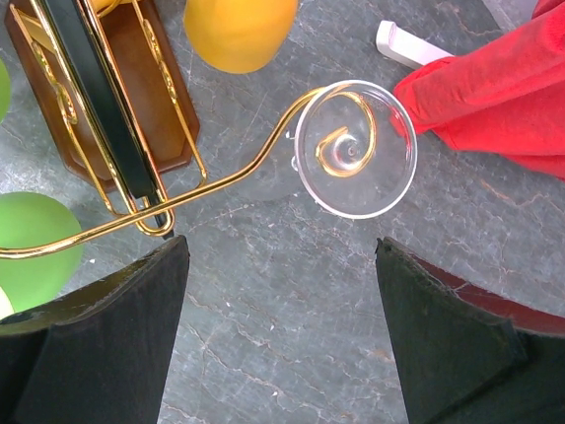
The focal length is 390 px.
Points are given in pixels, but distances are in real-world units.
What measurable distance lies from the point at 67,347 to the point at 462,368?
7.6cm

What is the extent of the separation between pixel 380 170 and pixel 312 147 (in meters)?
0.039

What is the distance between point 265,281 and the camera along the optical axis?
444 mm

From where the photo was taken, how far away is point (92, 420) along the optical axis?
0.259 ft

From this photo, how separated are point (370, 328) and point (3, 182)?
1.420 feet

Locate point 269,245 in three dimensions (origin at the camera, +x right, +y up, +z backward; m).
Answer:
(-0.015, -0.038, -0.443)

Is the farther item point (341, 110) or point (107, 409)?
point (341, 110)

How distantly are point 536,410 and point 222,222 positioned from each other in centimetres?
38.3

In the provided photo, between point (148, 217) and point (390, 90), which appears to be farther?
point (390, 90)

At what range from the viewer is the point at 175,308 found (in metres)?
0.132

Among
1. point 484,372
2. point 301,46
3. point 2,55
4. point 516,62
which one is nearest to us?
point 484,372

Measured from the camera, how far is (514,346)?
0.200ft

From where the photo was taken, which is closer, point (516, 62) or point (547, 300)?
point (516, 62)

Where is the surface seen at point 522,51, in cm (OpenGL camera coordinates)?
(17.2, 11.5, -27.0)

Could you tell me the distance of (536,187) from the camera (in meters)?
0.543

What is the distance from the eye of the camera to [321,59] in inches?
17.70

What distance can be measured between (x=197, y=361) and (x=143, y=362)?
1.154ft

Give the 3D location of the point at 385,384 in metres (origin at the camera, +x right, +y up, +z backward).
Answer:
(0.131, -0.220, -0.491)

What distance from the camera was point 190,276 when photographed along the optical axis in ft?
1.382

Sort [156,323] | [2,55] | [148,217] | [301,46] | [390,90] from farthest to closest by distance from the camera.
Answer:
[390,90]
[301,46]
[2,55]
[148,217]
[156,323]

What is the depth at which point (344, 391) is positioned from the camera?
47.7 cm

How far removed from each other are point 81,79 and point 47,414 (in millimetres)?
115

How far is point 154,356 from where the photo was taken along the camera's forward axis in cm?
11.1
